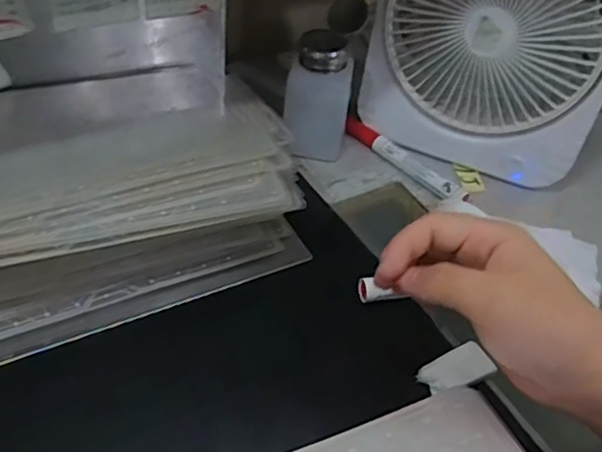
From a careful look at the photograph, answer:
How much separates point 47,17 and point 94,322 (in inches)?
8.28

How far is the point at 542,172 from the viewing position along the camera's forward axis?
20.26 inches

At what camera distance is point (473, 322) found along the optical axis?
300 millimetres

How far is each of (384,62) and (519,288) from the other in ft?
0.920

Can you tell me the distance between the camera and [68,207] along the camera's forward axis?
34.3cm

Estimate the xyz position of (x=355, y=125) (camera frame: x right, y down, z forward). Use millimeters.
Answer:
(50, -93, 556)

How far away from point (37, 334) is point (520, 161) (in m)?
0.400

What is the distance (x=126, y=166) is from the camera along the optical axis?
36.4cm

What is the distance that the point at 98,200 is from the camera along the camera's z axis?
0.348 m

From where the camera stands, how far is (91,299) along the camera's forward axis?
0.385 m

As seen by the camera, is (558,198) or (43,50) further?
(558,198)

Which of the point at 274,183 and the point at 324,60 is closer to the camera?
the point at 274,183

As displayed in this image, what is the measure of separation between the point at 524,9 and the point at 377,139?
0.161 meters

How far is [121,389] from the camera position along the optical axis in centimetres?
38.8

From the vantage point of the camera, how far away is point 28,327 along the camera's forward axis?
366mm

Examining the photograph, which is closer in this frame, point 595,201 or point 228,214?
point 228,214

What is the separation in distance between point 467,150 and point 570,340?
0.266m

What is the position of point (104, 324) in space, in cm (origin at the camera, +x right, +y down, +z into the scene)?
(-12.8, 6.4, 38.6)

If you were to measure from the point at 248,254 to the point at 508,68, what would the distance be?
251 millimetres

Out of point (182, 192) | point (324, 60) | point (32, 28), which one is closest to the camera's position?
point (182, 192)

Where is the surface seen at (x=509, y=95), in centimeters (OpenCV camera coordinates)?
(16.8, -10.5, 48.7)

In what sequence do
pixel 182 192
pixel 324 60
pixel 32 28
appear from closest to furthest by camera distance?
pixel 182 192 < pixel 32 28 < pixel 324 60

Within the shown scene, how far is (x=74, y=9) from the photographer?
16.16 inches
